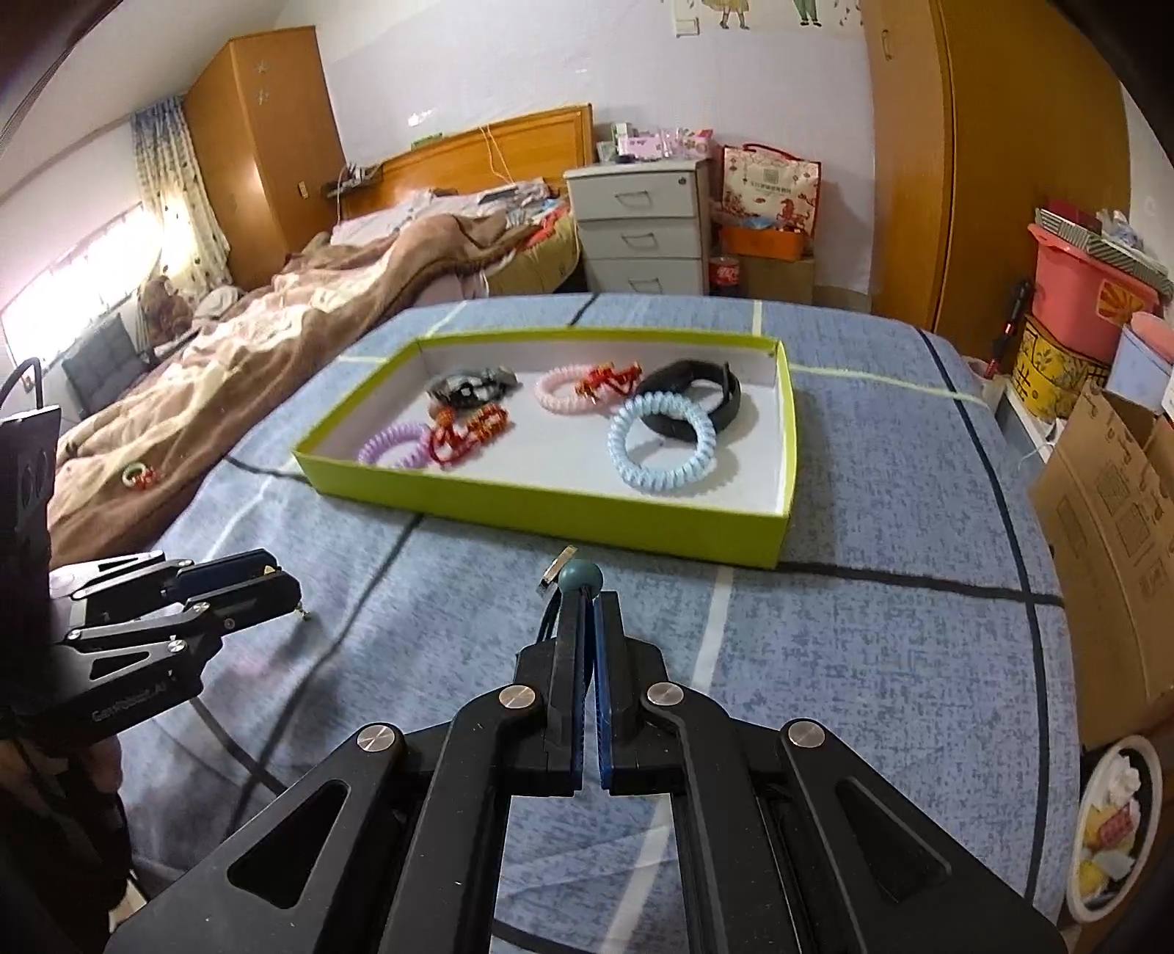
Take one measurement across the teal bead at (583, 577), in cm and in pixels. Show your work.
True span ≈ 1.3 cm
Edges: (559, 574), (603, 581)
Span in the image = √((603 − 559)² + (581 − 574)²) = 45 px
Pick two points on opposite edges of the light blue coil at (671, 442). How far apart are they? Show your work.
True span ≈ 5.3 cm
Edges: (608, 442), (715, 442)
Span in the image = 715 − 608 = 107 px
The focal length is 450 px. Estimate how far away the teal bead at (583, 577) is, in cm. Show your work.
Distance from the camera = focal length × true span / span in the image = 450 × 1.3 / 45 = 13.0 cm
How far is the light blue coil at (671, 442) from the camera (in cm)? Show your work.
Distance from the camera = focal length × true span / span in the image = 450 × 5.3 / 107 = 22.3 cm
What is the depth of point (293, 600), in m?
0.16
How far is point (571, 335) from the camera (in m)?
0.29
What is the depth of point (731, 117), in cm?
113.1
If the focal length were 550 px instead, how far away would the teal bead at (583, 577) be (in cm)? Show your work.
Distance from the camera = focal length × true span / span in the image = 550 × 1.3 / 45 = 15.9 cm
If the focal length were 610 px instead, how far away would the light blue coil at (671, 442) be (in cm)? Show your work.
Distance from the camera = focal length × true span / span in the image = 610 × 5.3 / 107 = 30.2 cm
